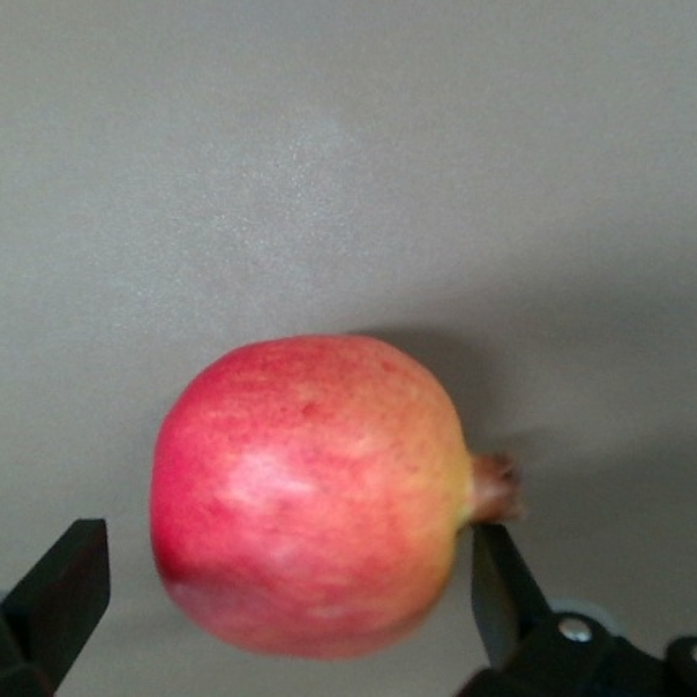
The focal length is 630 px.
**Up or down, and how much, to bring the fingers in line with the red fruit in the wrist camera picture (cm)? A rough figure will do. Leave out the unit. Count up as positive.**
+3

